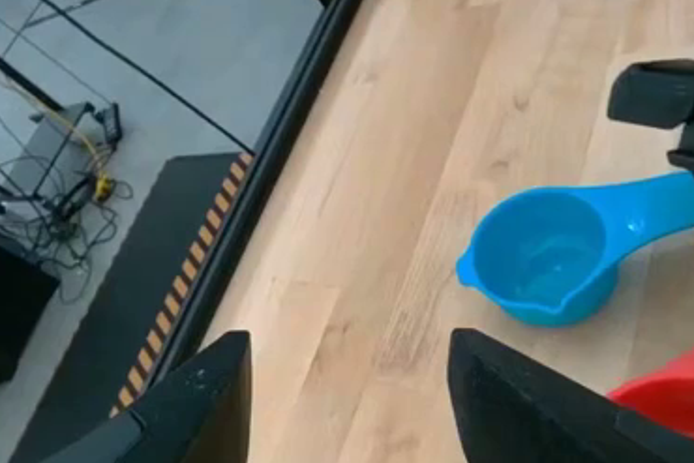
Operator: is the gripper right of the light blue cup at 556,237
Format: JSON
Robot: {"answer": false}
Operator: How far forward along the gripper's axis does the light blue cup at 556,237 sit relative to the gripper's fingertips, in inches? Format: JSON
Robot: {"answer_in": 8.9}
